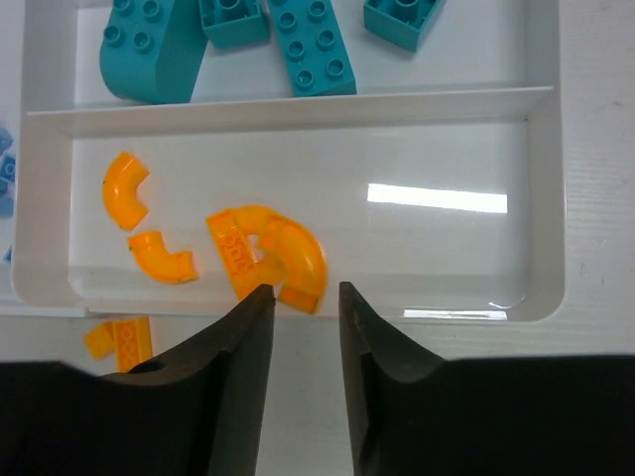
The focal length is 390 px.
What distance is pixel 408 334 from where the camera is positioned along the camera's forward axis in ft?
0.669

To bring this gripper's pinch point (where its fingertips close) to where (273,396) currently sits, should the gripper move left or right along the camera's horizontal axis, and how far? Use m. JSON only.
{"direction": "left", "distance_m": 0.020}

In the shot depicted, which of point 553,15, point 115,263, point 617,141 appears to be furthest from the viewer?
point 115,263

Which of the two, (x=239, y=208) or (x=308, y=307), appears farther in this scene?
(x=239, y=208)

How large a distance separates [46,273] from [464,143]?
236mm

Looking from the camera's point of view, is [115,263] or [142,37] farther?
[115,263]

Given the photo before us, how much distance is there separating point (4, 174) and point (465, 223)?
0.878 feet

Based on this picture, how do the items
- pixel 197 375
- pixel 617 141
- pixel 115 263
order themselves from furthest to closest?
1. pixel 115 263
2. pixel 617 141
3. pixel 197 375

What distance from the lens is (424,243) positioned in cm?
20.3

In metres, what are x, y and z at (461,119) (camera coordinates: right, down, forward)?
(0.073, -0.062, 0.200)

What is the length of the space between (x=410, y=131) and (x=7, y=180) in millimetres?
235

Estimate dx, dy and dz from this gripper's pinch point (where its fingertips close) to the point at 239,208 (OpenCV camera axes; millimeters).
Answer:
(-38, -36, 61)

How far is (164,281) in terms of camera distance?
21.7cm

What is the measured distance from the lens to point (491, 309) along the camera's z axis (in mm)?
197

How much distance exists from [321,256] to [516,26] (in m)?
0.155

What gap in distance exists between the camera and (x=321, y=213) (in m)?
0.211

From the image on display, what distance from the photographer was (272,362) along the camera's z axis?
214 mm

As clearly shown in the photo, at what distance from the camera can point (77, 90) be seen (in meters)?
0.235

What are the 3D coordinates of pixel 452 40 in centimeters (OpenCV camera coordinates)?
(7.0, -10.5, 20.4)

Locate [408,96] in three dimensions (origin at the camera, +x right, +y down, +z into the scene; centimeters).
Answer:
(4.1, -6.6, 17.9)

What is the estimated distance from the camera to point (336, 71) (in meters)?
0.192

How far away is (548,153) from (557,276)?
0.181 ft

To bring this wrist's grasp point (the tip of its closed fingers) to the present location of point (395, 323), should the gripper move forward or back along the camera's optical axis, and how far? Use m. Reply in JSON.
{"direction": "forward", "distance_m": 0.056}

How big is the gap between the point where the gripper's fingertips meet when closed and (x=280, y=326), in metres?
0.073

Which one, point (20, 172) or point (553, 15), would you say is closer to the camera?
point (553, 15)

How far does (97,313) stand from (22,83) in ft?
0.411

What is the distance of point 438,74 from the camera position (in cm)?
20.4
